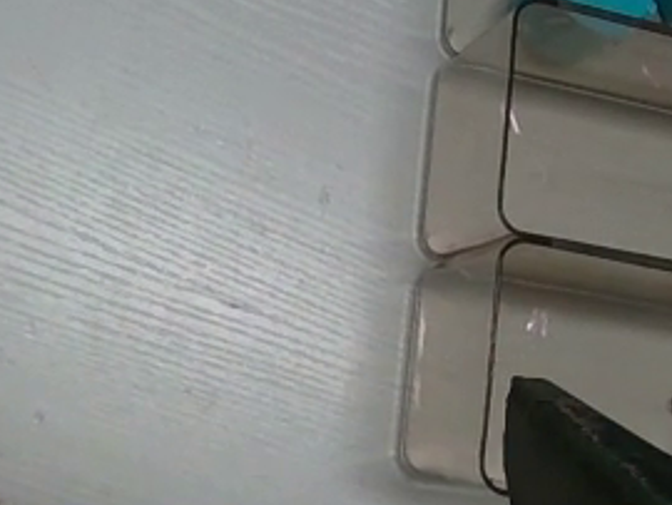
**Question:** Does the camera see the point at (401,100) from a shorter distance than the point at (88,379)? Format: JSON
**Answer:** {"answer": false}

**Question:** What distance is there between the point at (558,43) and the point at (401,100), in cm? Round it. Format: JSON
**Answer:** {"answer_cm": 6}

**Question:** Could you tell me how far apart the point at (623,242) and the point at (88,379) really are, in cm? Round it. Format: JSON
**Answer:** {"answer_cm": 21}

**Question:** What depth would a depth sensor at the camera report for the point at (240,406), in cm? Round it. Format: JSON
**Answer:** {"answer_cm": 33}

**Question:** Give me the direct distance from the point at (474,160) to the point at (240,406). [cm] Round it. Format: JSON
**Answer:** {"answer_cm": 13}

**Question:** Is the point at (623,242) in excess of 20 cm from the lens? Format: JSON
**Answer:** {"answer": true}

